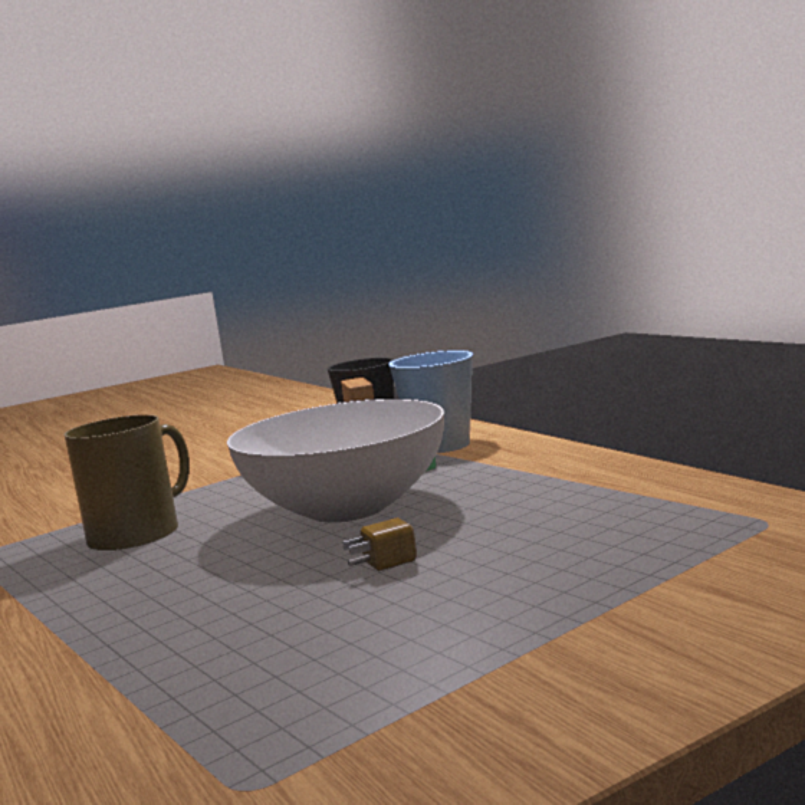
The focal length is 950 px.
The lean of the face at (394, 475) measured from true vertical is 31 deg.
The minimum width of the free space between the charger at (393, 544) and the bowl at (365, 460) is 5.1 cm.
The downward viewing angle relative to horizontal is 11 deg.
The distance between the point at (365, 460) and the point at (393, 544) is 8.4 cm.
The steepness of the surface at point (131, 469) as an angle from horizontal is 90 deg.
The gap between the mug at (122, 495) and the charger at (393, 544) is 21.2 cm.
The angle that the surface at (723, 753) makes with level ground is 90 deg.
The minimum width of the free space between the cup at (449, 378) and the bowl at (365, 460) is 6.9 cm.
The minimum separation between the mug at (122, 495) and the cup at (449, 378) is 22.5 cm.
